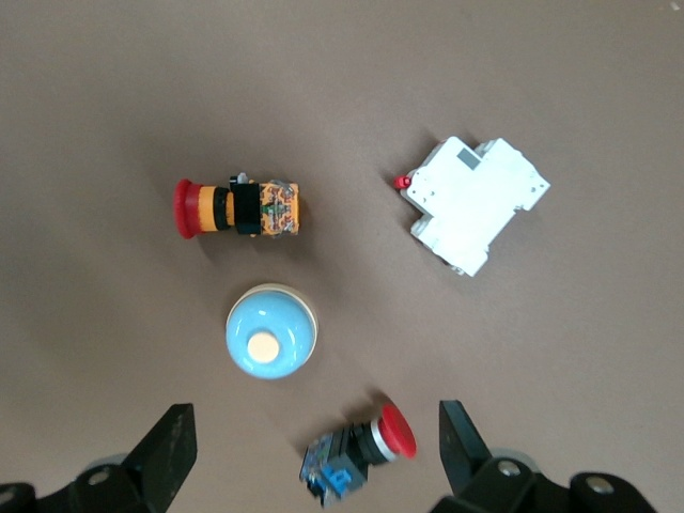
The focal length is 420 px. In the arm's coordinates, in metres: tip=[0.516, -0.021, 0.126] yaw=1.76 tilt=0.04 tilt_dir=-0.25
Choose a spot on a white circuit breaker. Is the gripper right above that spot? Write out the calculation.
White circuit breaker: pixel (466, 191)
Where the gripper would land: (330, 313)
Error right in the picture ≈ 0.085 m
Error up in the picture ≈ 0.086 m
Picture right, in the arm's axes = (cos(yaw), sin(yaw)) = (cos(1.76), sin(1.76)) = (-0.188, 0.982)
Picture up, in the arm's axes = (-sin(yaw), cos(yaw)) = (-0.982, -0.188)
Move = error right × picture right + error up × picture up = 0.085 × (-0.188, 0.982) + 0.086 × (-0.982, -0.188) = (-0.100, 0.067) m
Target = tip + move = (0.516, -0.021) + (-0.100, 0.067) = (0.416, 0.046) m
Distance to move = √((-0.100)² + 0.067²) = 0.120 m
Lined up (within 0.02 m)? 0.120 ≥ 0.02, so no
